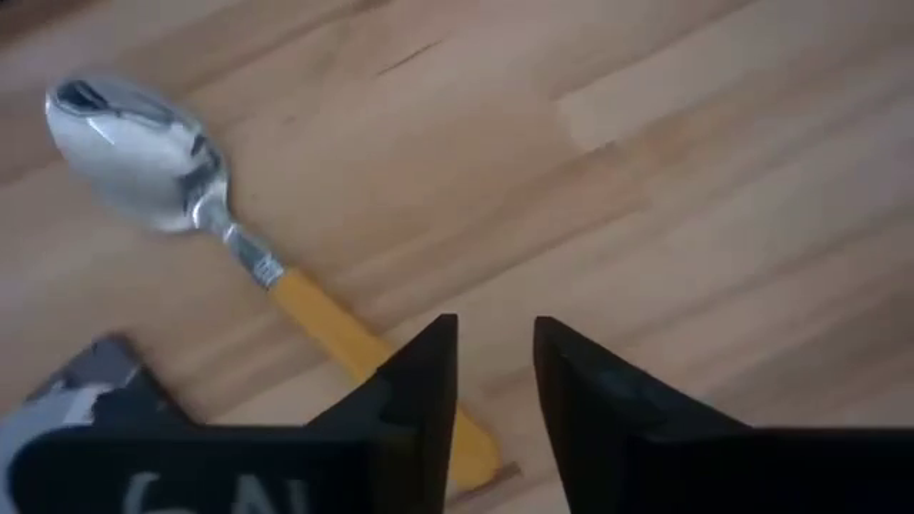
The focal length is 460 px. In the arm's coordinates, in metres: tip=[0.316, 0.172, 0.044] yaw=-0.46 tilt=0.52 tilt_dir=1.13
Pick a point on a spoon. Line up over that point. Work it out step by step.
Spoon: at (187, 172)
Going straight down, the gripper lands at: (492, 342)
Gap right in the image ≈ -0.105 m
Gap up in the image ≈ 0.059 m
Image right, in the arm's axes = (cos(yaw), sin(yaw)) = (cos(-0.46), sin(-0.46)) = (0.896, -0.444)
Image up, in the arm's axes = (-sin(yaw), cos(yaw)) = (0.444, 0.896)
Move = gap right · image right + gap up · image up = -0.105 · (0.896, -0.444) + 0.059 · (0.444, 0.896) = (-0.068, 0.099) m
Target = tip + move = (0.316, 0.172) + (-0.068, 0.099) = (0.248, 0.271) m
Distance to move = √((-0.068)² + 0.099²) = 0.120 m
Lined up before the move (within 0.02 m)? 0.120 ≥ 0.02, so no
